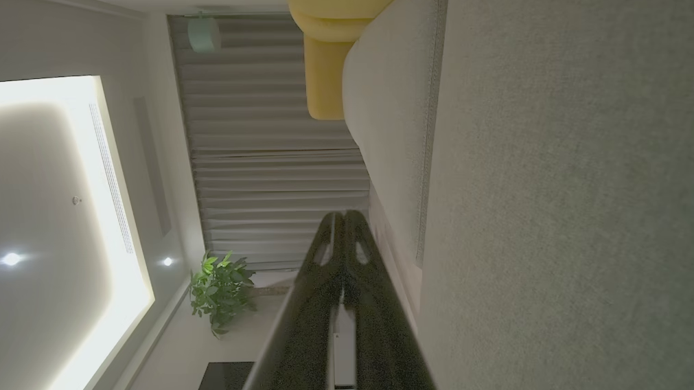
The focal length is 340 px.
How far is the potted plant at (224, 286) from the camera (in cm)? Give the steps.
Actual span ≈ 71.6 cm
Edge pixels: (193, 311), (246, 269)
Span in pixels = sqrt((246 - 193)^2 + (311 - 269)^2) = 68 px
Depth = focal length * actual span / span in pixels = 340 * 71.6 / 68 = 358.0 cm
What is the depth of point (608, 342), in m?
0.14
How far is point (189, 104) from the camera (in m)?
3.60
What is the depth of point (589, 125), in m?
0.15
